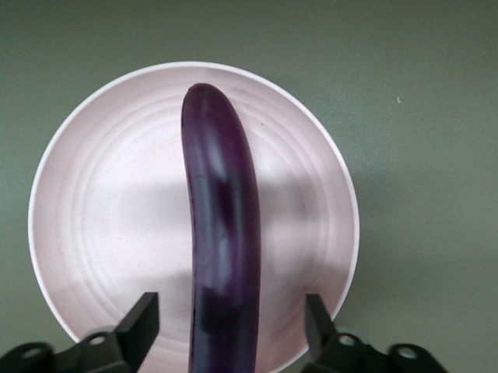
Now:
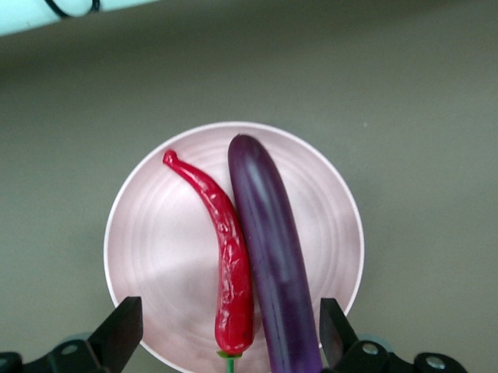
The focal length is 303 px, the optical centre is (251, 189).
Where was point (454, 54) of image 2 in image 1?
out of view
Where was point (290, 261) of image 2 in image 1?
[247, 262]
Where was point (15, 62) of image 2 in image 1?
out of view
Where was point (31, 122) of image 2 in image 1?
out of view
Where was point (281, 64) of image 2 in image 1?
out of view
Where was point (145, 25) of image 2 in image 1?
out of view
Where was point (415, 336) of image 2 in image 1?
out of view
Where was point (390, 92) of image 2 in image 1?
[445, 61]
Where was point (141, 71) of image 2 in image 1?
out of view
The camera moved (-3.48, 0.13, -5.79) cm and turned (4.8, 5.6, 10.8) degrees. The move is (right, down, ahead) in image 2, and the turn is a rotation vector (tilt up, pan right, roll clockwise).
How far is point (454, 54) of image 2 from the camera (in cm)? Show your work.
In image 1: out of view, so can't triangulate
Estimated depth ≈ 26.9 cm
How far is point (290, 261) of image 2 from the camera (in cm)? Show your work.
In image 1: (247, 262)
Lens distortion: small
Without the rotation = (247, 262) rotated by (-4.8, -5.6, -10.8) degrees = (234, 292)
Shift in x = 234 − 290 = -56 px
Pixels from centre = 234 − 251 = -17 px
Depth = (focal length × move right − pixels from centre × move ahead) / shift = (303 × (-3.48) − (-17) × (-5.79)) / (-56) = (-1054.44 − 98.43) / (-56) = -1152.87 / (-56) = 20.6 cm
